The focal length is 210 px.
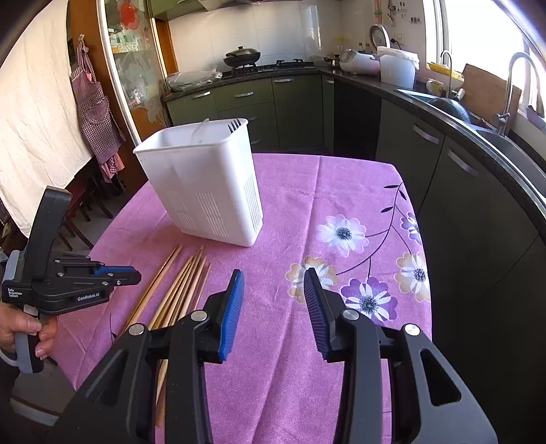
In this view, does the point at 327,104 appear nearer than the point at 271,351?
No

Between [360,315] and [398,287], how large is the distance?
181 mm

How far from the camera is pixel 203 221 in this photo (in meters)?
0.268

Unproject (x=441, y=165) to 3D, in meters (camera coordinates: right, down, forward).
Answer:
(0.525, -0.185, 0.472)

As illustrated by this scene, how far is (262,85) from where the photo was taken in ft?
4.480

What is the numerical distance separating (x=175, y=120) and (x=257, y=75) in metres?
0.761

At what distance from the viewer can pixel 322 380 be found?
159mm

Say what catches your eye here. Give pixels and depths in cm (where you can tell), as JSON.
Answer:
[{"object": "pink tablecloth", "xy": [307, 212], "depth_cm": 31.8}, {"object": "clear spoon", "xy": [196, 131]}]

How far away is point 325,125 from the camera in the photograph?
63.09 inches

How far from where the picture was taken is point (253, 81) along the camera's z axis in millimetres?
1331

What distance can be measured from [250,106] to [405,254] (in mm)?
1630

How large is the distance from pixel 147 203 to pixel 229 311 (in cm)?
41.4

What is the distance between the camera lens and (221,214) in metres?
0.243

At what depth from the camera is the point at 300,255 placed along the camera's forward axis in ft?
0.875

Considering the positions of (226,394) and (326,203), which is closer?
(226,394)

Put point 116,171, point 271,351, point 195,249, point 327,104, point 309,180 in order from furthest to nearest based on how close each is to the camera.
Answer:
1. point 327,104
2. point 116,171
3. point 309,180
4. point 195,249
5. point 271,351

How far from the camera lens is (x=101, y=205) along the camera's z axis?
1.547 meters

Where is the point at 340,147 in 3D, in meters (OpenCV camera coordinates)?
(0.503, -0.566, 1.399)
